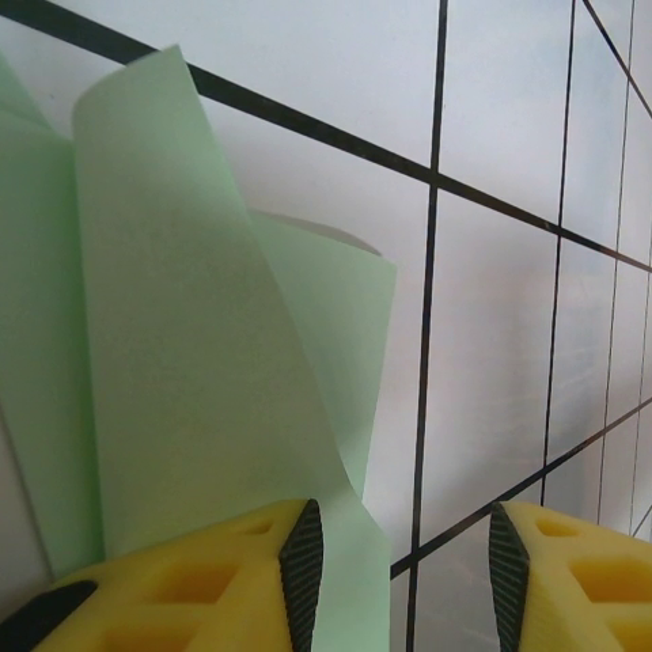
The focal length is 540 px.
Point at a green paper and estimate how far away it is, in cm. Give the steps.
Position in the image: (213, 421)
Edge pixels: (95, 425), (299, 339)
Size in the image = √((299 - 95)² + (425 - 339)²) = 221 px
Real size ≈ 3.5 cm
Depth = focal length × real size / size in the image = 540 × 3.5 / 221 = 8.6 cm
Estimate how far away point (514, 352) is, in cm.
18.9
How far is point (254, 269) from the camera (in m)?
0.088
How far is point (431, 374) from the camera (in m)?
0.144
